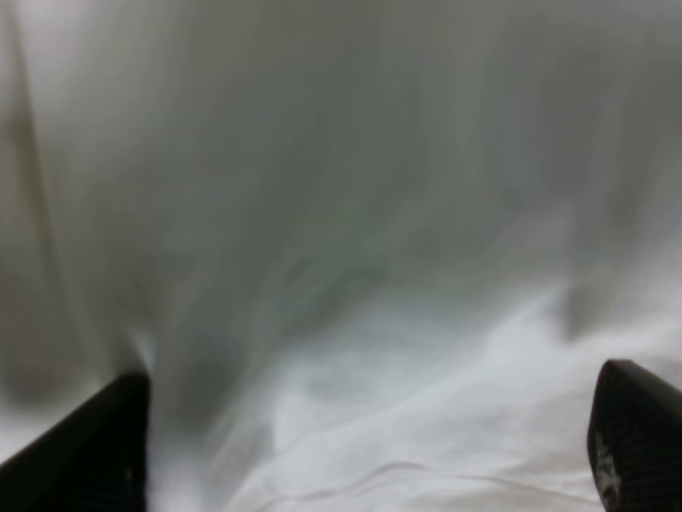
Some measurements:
Has point (65, 146) got more than 7 cm of space between it and the camera?
Yep
Depth ordering question: point (106, 230) in front of point (354, 404) relative to the camera?
Yep
Tell me the distance between the camera and point (183, 49).
About 11 cm
Depth of point (63, 77) from the viewer?
About 11 cm
